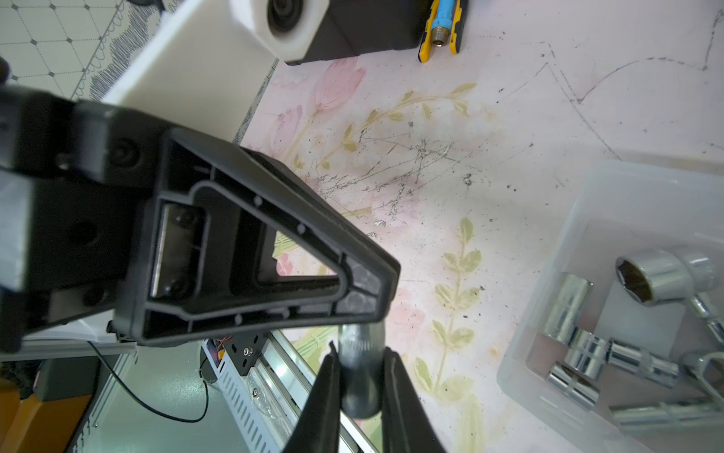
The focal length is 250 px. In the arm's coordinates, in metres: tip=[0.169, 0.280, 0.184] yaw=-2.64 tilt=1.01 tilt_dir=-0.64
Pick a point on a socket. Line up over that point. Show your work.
Socket: pixel (360, 372)
Going straight down, the gripper lands at: (359, 366)
Gap right in the image ≈ 0.008 m
Gap up in the image ≈ -0.001 m
Image right, in the arm's axes = (cos(yaw), sin(yaw)) = (cos(-2.64), sin(-2.64)) = (-0.877, -0.481)
Image up, in the arm's axes = (-sin(yaw), cos(yaw)) = (0.481, -0.877)
Move = gap right × image right + gap up × image up = 0.008 × (-0.877, -0.481) + (-0.001) × (0.481, -0.877) = (-0.007, -0.003) m
New position = tip + move = (0.169, 0.280) + (-0.007, -0.003) = (0.162, 0.277) m
Distance to move = √((-0.007)² + (-0.003)²) = 0.008 m
Lined up before the move (within 0.02 m)? 0.008 < 0.02, so yes
